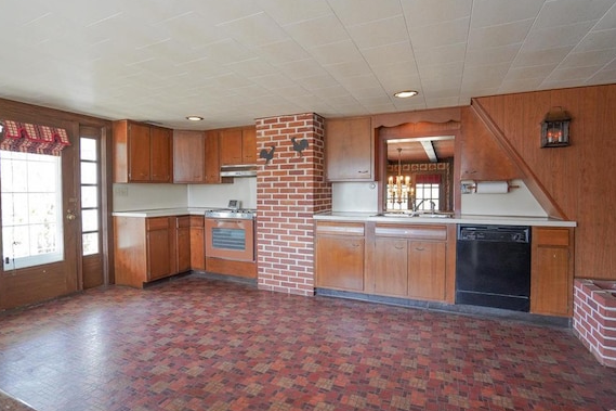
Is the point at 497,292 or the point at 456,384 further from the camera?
the point at 497,292

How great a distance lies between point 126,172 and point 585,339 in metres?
5.15

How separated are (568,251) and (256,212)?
3.41m

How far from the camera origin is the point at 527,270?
3232 mm

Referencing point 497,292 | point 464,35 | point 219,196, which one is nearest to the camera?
point 464,35

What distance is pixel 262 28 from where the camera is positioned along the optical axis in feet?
6.29

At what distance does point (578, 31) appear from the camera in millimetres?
1995

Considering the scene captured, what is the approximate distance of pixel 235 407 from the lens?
6.36ft

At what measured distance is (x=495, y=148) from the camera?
3542 mm

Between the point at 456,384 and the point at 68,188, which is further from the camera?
the point at 68,188

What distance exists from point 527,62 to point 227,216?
367 cm

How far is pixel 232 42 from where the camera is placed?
2.10 metres

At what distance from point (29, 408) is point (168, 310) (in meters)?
2.70

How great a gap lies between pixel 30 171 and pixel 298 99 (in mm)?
3043

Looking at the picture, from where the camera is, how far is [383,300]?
3797 millimetres

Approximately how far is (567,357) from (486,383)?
0.88 m

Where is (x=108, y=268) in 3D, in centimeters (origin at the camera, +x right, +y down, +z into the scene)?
(-267, 84, 441)

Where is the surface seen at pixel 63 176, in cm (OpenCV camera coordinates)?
(-290, -35, 386)

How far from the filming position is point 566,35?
6.69 feet

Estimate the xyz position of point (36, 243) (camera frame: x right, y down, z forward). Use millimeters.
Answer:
(-3027, 419, 3644)

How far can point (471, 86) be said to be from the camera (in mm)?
3008

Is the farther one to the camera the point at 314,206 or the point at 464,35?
the point at 314,206

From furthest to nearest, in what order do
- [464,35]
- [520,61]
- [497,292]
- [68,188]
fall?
1. [68,188]
2. [497,292]
3. [520,61]
4. [464,35]
